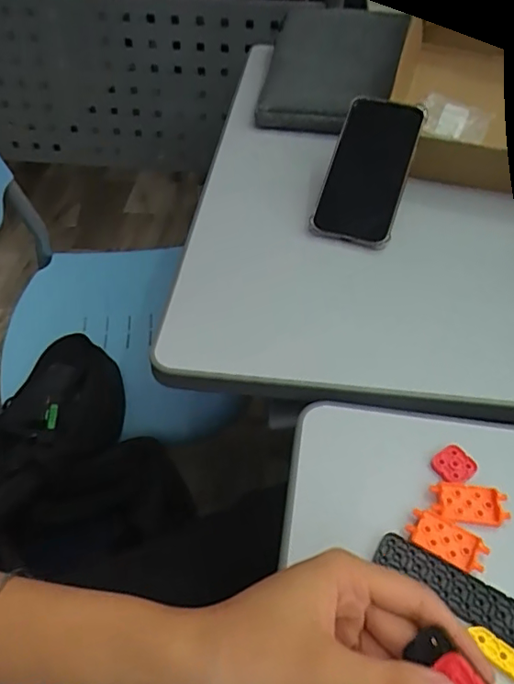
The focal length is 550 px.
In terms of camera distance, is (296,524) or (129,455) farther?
(129,455)

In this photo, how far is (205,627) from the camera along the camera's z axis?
0.267m

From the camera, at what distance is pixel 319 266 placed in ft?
2.049

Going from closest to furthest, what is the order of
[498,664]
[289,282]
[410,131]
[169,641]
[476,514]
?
[169,641] < [498,664] < [476,514] < [410,131] < [289,282]

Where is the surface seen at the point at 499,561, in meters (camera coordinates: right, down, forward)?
(0.151, 0.136, 0.338)

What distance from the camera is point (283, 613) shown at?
0.262m

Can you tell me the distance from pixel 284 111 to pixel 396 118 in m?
0.183

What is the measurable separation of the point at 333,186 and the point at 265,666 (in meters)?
0.465

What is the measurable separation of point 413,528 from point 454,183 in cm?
39.9

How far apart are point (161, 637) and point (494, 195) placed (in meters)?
0.554

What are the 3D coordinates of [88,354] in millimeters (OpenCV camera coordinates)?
(-234, 17, 756)

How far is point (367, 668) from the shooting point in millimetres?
238

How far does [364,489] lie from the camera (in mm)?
386

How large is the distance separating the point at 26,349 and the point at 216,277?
0.612m

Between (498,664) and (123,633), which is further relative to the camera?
(498,664)

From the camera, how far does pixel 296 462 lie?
0.393 meters

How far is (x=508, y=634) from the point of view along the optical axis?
308 mm

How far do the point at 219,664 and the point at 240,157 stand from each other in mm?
559

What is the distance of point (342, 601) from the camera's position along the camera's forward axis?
26.8 centimetres

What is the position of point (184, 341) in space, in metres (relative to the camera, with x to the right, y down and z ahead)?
(-0.090, -0.001, 0.681)

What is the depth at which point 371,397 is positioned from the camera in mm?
421

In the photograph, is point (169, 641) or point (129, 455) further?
point (129, 455)

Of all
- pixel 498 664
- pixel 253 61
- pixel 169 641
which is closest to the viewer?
pixel 169 641
